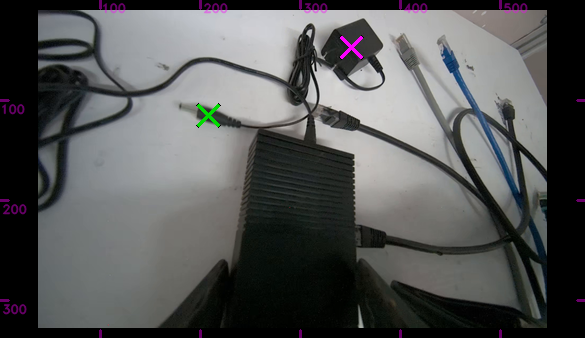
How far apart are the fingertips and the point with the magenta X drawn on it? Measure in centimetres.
16.5 cm away.
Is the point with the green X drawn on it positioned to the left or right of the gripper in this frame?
Left, as far as I can tell.
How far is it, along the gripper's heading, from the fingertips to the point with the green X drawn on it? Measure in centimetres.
Estimated 5.2 cm.
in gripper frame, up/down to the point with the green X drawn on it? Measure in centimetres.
6.4 cm up in the wrist view.
